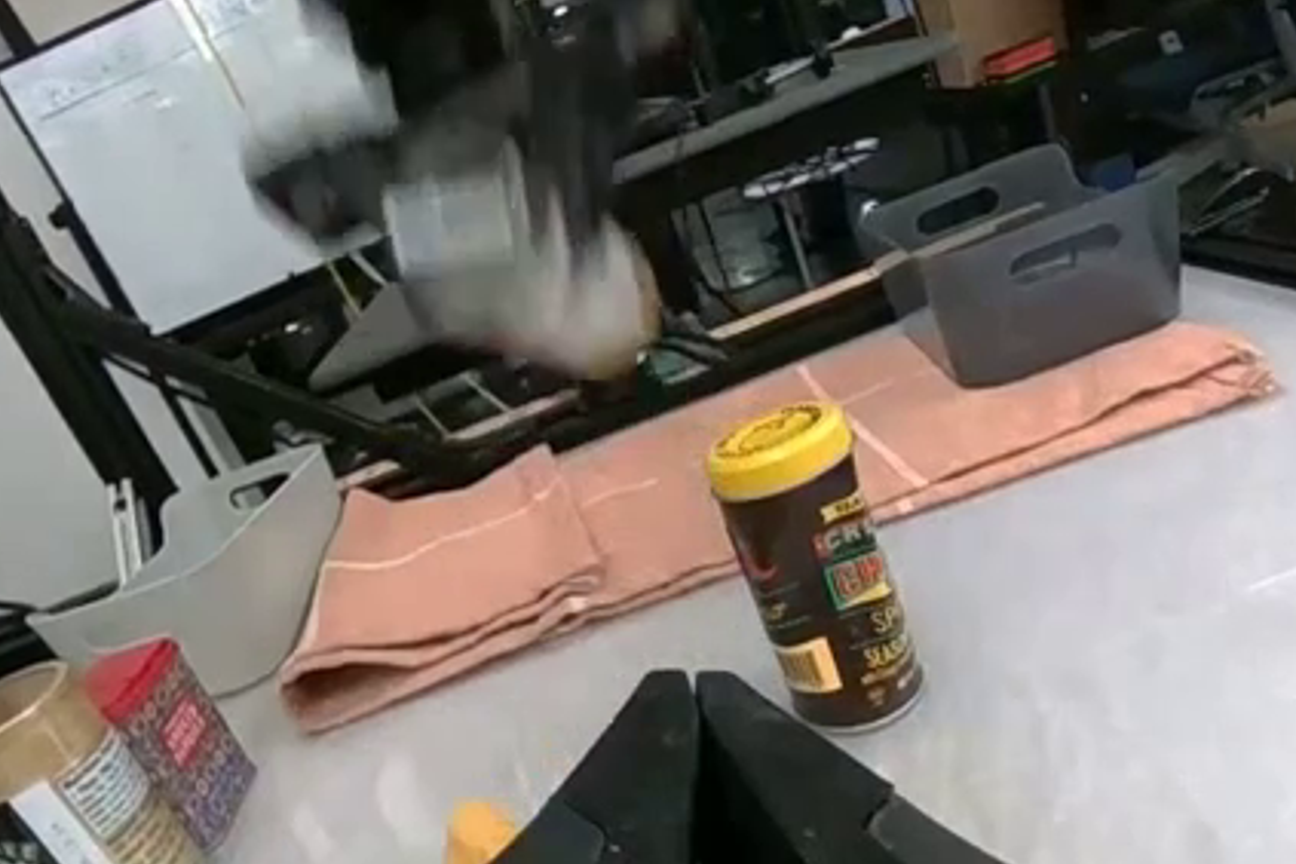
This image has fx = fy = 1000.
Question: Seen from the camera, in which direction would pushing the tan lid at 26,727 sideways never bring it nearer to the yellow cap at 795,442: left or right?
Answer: Left.

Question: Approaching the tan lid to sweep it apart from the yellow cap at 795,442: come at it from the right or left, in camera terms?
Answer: Right.

